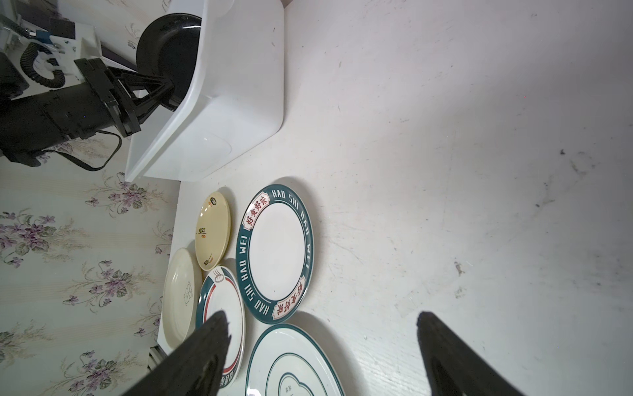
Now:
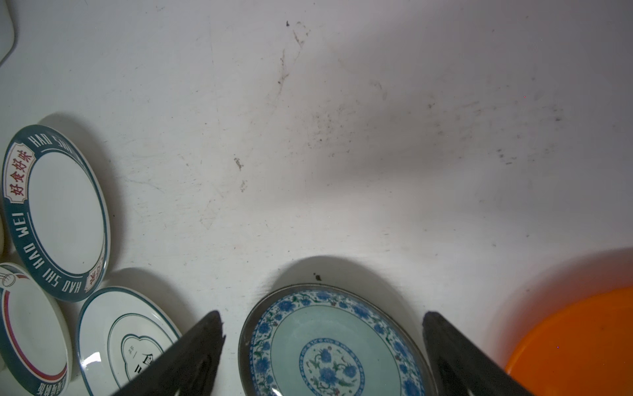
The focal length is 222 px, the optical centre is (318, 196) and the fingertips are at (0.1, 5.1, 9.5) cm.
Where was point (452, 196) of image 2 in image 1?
out of view
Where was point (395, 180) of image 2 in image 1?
out of view
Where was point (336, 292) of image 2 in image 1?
out of view
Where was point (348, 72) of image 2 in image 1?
out of view
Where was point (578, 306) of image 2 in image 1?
out of view
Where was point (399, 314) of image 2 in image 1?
out of view
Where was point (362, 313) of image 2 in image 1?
out of view
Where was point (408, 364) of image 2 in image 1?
out of view
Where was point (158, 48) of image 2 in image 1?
[392, 148]
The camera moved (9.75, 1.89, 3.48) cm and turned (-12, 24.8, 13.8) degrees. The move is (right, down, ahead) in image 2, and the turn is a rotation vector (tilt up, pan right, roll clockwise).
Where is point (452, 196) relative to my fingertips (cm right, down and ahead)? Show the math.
Match in image 1: out of view, so can't triangulate
Estimated depth ≈ 14.0 cm
Right of the camera = (x − centre x) × depth / focal length = (452 − 318) × 14.0 / 222 = 8.5 cm
Down from the camera = (y − centre y) × depth / focal length = (196 − 196) × 14.0 / 222 = 0.0 cm
From the fingertips = (right, down, depth) − fingertips = (8.5, 0.0, 14.0) − (0.1, 5.1, 9.5) = (8.4, -5.1, 4.5) cm
If I closed now, would that point be between the fingertips? no
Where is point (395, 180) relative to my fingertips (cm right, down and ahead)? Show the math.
Match in image 1: out of view, so can't triangulate
Estimated depth ≈ 14.9 cm
Right of the camera = (x − centre x) × depth / focal length = (395 − 318) × 14.9 / 222 = 5.2 cm
Down from the camera = (y − centre y) × depth / focal length = (180 − 196) × 14.9 / 222 = -1.1 cm
From the fingertips = (right, down, depth) − fingertips = (5.2, -1.1, 14.9) − (0.1, 5.1, 9.5) = (5.1, -6.2, 5.4) cm
If I closed now, would that point be between the fingertips? no
